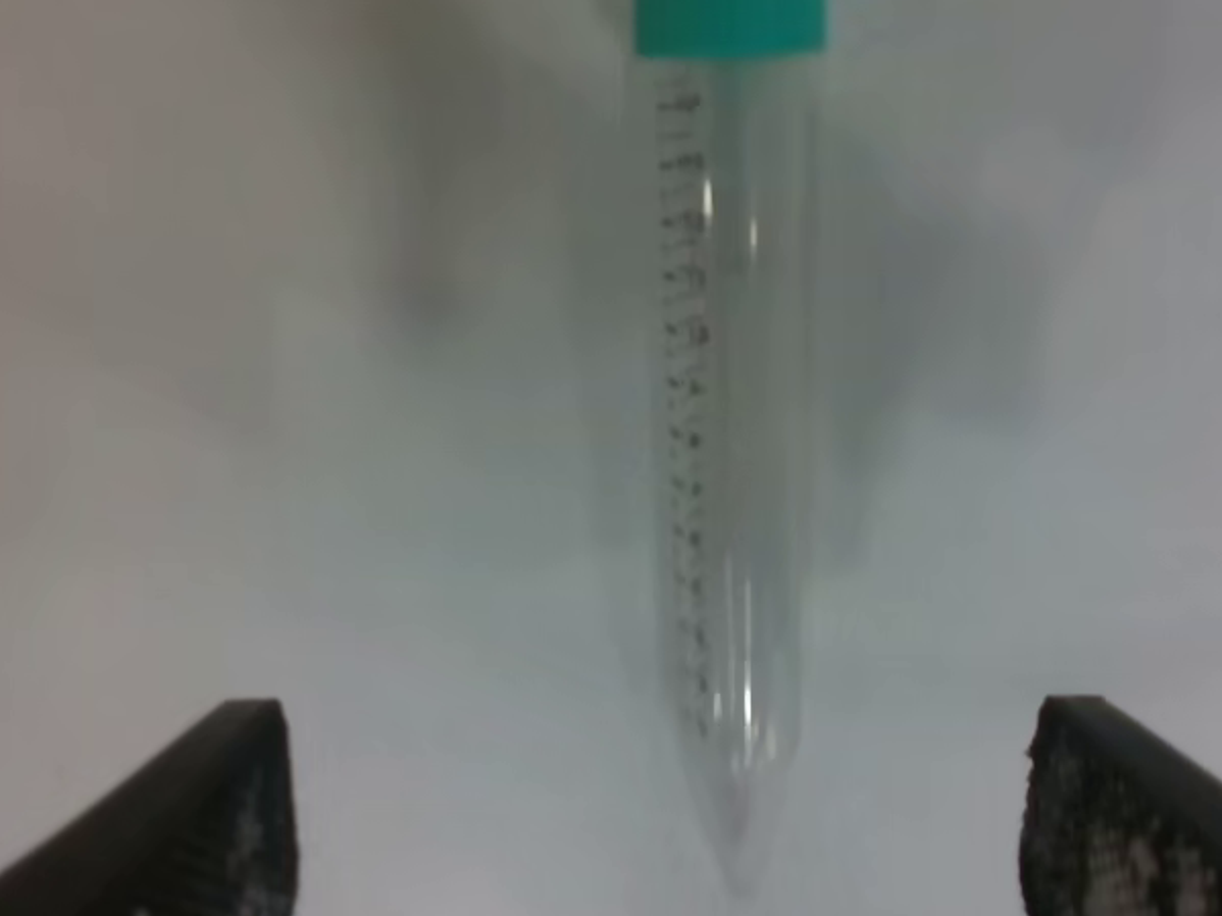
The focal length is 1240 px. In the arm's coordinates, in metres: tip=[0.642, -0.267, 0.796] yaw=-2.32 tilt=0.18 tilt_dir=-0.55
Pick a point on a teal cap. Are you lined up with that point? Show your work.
Teal cap: at (690, 17)
Spot straight below the gripper: (640, 595)
Error right in the image ≈ 0.005 m
Error up in the image ≈ 0.076 m
Image right, in the arm's axes = (cos(yaw), sin(yaw)) = (cos(-2.32), sin(-2.32)) = (-0.681, -0.732)
Image up, in the arm's axes = (-sin(yaw), cos(yaw)) = (0.732, -0.681)
Move = error right × image right + error up × image up = 0.005 × (-0.681, -0.732) + 0.076 × (0.732, -0.681) = (0.052, -0.055) m
New position = tip + move = (0.642, -0.267) + (0.052, -0.055) = (0.694, -0.322) m
Length of the move = √(0.052² + (-0.055)²) = 0.076 m
Lined up (within 0.02 m)? 0.076 ≥ 0.02, so no
